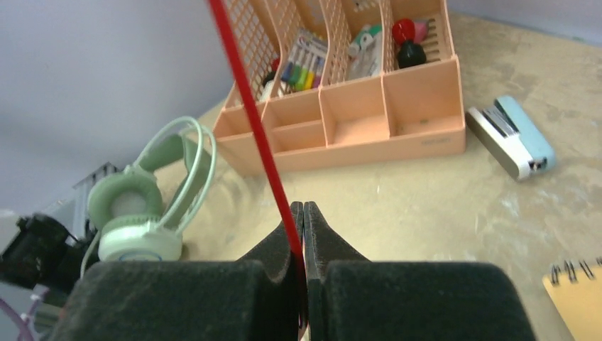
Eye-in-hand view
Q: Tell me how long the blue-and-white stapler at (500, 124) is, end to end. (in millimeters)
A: It's 94 mm long.
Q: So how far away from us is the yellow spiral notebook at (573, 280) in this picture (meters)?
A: Close to 0.246 m.
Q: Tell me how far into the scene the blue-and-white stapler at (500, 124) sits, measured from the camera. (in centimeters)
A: It's roughly 34.2 cm from the lens.
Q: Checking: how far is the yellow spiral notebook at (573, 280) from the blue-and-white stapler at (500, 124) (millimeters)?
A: The distance is about 171 mm.
